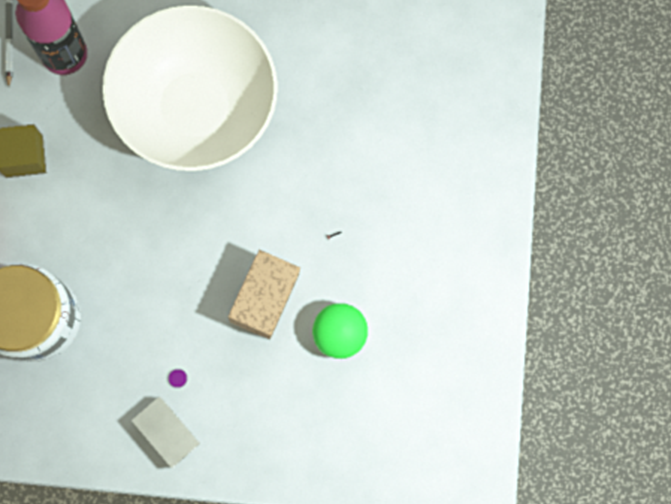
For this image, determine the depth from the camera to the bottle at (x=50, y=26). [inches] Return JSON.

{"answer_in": 37.1}

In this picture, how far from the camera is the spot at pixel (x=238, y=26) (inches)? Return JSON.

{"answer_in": 40.1}

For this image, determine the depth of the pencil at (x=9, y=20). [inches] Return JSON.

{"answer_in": 41.5}

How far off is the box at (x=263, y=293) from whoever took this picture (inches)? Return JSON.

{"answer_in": 38.4}

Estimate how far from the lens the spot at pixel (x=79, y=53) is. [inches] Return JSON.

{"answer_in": 40.5}

